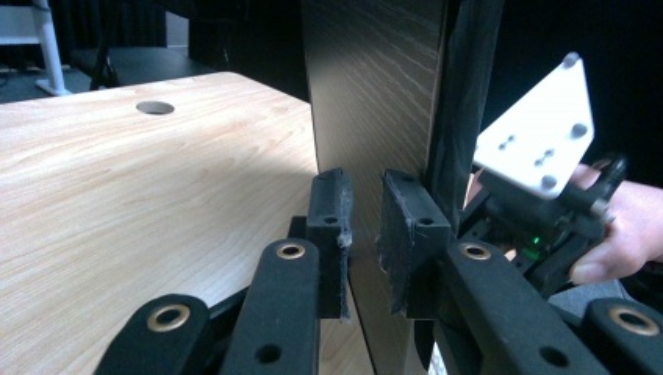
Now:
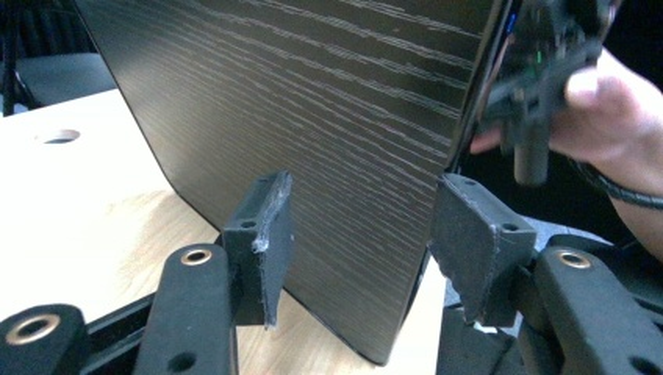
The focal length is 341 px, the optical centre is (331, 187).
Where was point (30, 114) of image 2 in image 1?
[127, 89]
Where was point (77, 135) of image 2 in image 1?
[171, 109]
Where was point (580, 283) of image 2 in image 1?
on the gripper
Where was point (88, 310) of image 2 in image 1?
[190, 254]
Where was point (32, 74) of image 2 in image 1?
[117, 60]
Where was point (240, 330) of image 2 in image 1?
hidden
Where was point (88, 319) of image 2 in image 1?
[191, 262]
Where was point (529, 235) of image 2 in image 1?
on the gripper
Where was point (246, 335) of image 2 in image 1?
hidden
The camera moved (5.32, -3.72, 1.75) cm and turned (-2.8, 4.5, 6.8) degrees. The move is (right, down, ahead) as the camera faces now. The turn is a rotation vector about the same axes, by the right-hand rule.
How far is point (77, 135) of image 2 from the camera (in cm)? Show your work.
In image 1: (171, 109)
Lens distortion: small
Without the rotation = (171, 109) rotated by (2.8, -4.5, -6.8) degrees = (125, 110)
Disparity in x = 125 − 77 = 48 px
Pixels from centre = 125 − 331 = -206 px
Depth = (focal length × move right − pixels from centre × move ahead) / disparity = (341 × 5.32 − (-206) × 1.75) / 48 = (1814.12 − (-360.5)) / 48 = 2174.62 / 48 = 45.3 cm
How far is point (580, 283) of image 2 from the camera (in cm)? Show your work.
In image 1: it moves with the camera, so can't triangulate
Depth ≈ 6.1 cm
